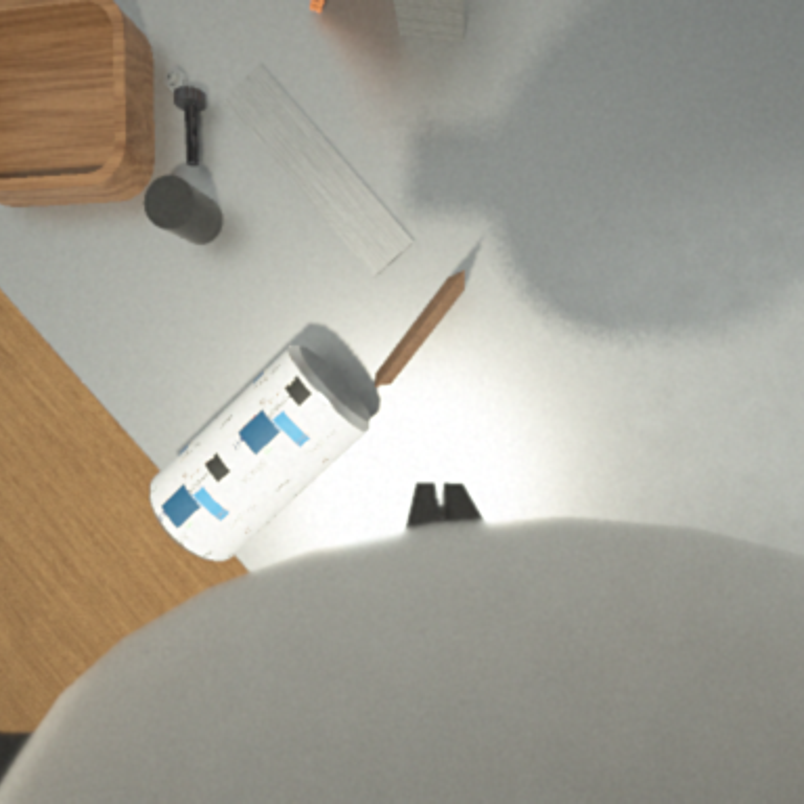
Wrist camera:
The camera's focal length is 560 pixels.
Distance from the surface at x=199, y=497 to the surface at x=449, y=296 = 0.17 meters
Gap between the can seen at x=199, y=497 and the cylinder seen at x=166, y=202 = 0.09 meters
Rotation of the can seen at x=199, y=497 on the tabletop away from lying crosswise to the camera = 42°
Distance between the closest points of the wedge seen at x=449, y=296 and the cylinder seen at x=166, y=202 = 0.13 meters
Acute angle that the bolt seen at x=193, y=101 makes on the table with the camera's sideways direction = 89°
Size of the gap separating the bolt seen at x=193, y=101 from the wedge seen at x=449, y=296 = 0.17 meters
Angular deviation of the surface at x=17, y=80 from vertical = 90°
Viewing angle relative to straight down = 7°
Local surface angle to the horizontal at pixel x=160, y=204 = 0°
